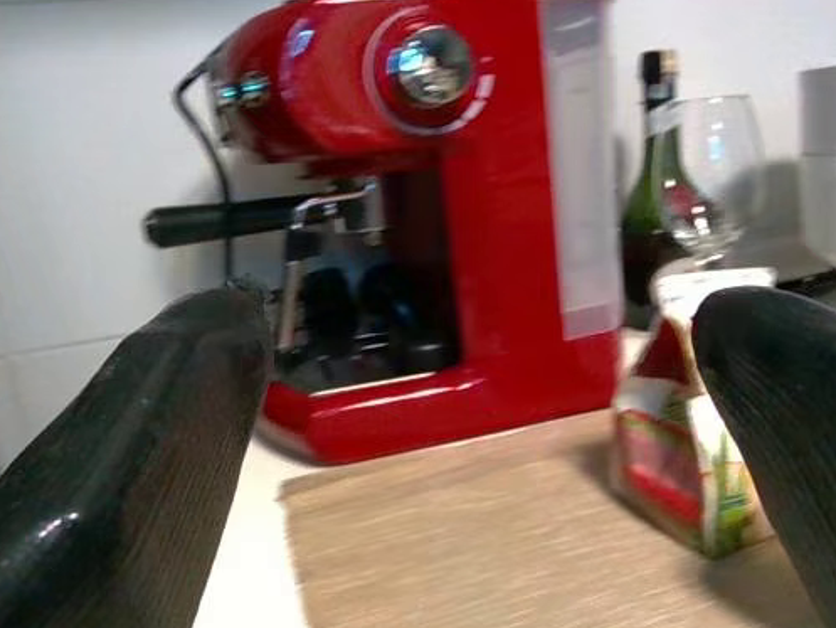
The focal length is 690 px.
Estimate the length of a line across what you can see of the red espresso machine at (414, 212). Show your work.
Real size ~ 30.9 cm
Edge pixels: (146, 223), (612, 205)
Size in pixels = sqrt((612 - 146)**2 + (223 - 205)**2) = 466 px
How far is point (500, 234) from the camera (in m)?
0.420
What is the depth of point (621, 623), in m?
0.256
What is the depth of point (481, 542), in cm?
31.6
